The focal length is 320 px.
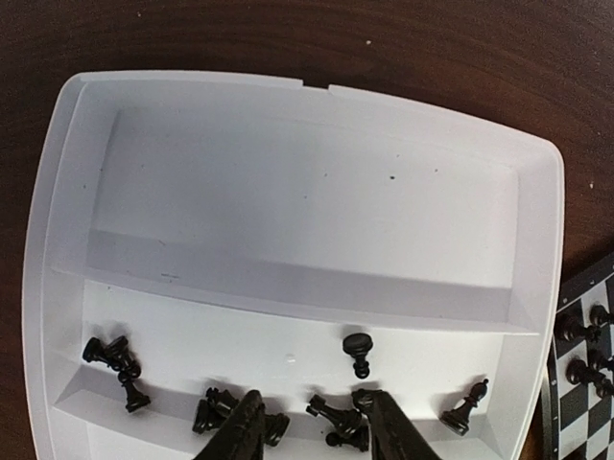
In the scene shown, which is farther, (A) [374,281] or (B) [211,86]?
(A) [374,281]

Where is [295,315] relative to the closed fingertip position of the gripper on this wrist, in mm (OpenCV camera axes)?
(-11, -16, 60)

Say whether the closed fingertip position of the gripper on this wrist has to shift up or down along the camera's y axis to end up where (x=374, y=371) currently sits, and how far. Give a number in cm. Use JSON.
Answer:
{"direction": "down", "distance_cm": 1.9}

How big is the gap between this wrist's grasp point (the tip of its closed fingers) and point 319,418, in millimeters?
84

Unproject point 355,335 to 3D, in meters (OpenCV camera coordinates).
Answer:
(0.020, 0.049, 0.161)

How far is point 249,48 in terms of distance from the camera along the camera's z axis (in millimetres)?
176

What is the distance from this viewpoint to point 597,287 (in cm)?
16.5

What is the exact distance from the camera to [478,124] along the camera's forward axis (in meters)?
0.138

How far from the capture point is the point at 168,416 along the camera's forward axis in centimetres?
15.6

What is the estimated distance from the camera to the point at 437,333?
169 mm

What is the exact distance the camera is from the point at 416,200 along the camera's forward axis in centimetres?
17.3

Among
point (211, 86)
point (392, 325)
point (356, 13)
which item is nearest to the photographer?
point (211, 86)

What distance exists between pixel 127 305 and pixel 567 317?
27.0cm

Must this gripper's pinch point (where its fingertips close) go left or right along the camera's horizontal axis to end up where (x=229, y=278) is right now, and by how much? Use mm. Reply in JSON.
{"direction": "left", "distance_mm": 46}

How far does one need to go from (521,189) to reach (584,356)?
12.9cm

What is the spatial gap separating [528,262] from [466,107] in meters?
0.104

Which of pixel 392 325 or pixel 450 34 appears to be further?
pixel 450 34

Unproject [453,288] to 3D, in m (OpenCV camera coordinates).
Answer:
(0.078, 0.028, 0.171)

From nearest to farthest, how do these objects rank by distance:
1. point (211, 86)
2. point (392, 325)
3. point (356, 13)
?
1. point (211, 86)
2. point (392, 325)
3. point (356, 13)

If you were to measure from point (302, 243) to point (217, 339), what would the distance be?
6.9cm

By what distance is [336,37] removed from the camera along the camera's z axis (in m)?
0.180

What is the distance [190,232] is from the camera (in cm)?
16.5

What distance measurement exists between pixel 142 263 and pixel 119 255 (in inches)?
0.64

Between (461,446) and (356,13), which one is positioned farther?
(356,13)

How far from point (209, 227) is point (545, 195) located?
18.8 cm

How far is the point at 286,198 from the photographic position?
6.64 inches

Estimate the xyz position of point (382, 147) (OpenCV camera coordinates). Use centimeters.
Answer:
(3.7, -5.2, 17.3)
